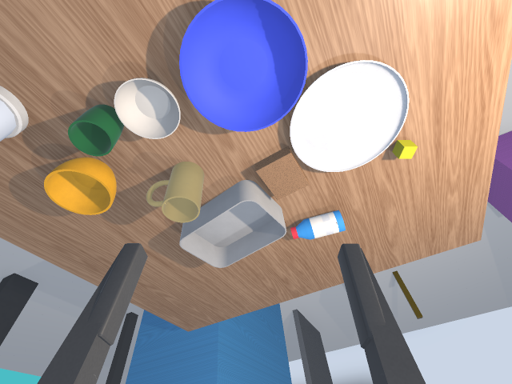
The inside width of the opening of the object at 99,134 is 0.055m.
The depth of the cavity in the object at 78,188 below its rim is 0.056m.
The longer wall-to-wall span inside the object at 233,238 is 0.212m.
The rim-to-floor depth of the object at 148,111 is 0.033m.
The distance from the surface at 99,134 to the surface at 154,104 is 0.113m.
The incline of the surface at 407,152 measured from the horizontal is 1°.
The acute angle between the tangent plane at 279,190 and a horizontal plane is 0°.
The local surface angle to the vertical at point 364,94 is 90°.
